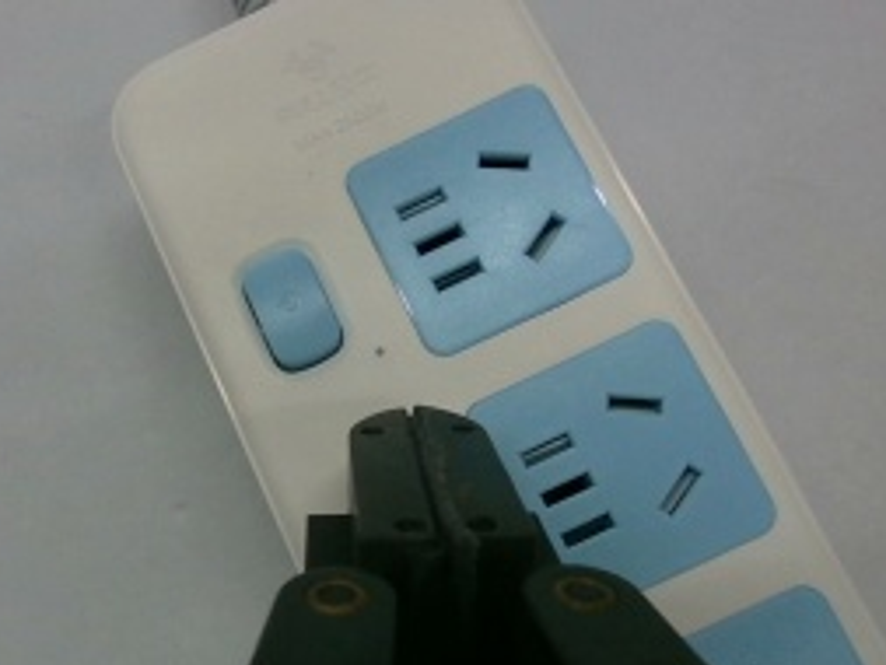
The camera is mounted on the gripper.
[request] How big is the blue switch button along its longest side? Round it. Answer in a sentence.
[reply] In real life, the blue switch button is about 0.02 m long.
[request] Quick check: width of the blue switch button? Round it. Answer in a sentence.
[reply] The breadth of the blue switch button is about 0.01 m.
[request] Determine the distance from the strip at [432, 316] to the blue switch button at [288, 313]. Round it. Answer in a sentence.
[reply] A string stretched from the strip to the blue switch button would measure 0.02 m.
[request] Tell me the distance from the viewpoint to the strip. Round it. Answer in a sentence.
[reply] From where the picture was taken, the strip is about 0.11 m away.
